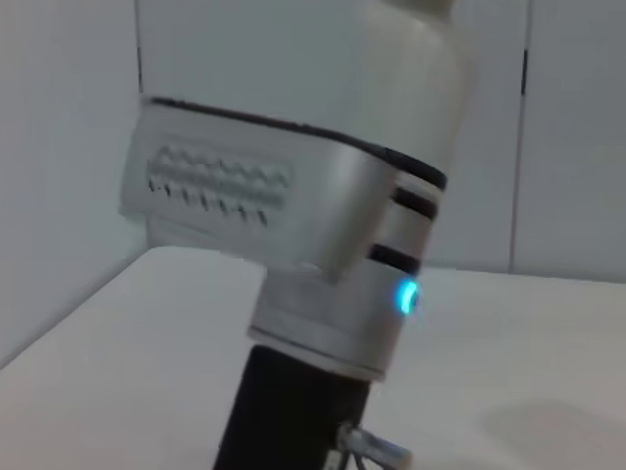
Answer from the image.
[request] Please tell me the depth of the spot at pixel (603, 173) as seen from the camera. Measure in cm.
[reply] 86.6 centimeters
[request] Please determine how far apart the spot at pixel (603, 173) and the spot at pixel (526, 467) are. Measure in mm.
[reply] 359 millimeters
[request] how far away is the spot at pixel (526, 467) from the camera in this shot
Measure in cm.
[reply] 60.7 centimeters
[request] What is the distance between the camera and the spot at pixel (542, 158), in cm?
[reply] 87.3 centimeters
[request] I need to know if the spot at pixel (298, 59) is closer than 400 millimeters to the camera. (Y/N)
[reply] N
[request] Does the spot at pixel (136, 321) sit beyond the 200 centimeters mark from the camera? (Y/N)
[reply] N
